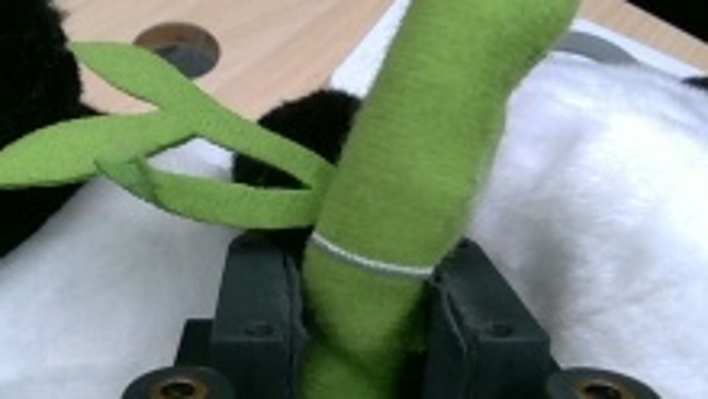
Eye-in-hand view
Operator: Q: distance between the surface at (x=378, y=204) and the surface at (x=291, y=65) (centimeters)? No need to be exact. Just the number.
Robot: 33
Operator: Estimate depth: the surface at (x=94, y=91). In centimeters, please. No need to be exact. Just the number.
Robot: 37
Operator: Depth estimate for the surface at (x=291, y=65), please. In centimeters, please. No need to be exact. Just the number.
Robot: 40
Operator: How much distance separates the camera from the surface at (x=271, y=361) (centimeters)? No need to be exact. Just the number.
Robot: 7
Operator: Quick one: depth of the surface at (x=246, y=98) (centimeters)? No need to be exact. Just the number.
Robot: 38
